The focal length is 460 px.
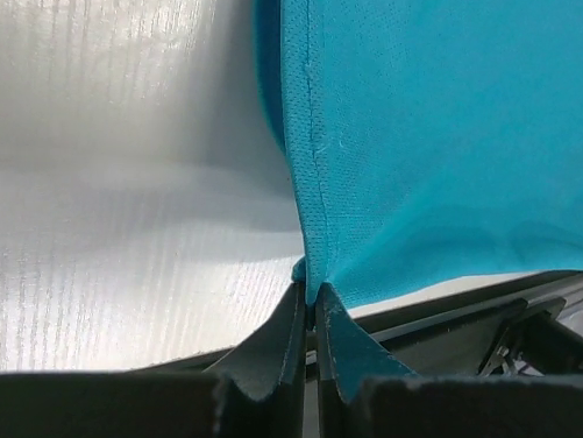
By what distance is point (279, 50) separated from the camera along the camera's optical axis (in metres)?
0.144

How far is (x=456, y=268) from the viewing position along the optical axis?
253 mm

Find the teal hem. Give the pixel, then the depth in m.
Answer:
(311, 287), 0.133 m

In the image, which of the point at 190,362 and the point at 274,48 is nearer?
the point at 274,48

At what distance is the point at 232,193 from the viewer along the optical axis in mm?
160

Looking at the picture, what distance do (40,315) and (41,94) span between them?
0.066 m

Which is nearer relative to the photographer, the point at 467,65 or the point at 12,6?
the point at 12,6

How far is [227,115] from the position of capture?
0.144m

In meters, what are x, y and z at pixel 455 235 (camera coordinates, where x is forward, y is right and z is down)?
(0.253, 0.091, 0.009)

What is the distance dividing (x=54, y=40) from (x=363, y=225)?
0.124 meters

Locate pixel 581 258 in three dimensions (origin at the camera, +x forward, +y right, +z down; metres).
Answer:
(0.356, 0.233, 0.031)

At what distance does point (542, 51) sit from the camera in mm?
231

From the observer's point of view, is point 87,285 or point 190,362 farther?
point 190,362

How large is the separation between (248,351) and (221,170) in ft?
0.257

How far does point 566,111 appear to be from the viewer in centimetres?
27.9

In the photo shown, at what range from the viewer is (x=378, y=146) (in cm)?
18.2

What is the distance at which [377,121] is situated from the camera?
0.578 ft

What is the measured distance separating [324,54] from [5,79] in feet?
0.286
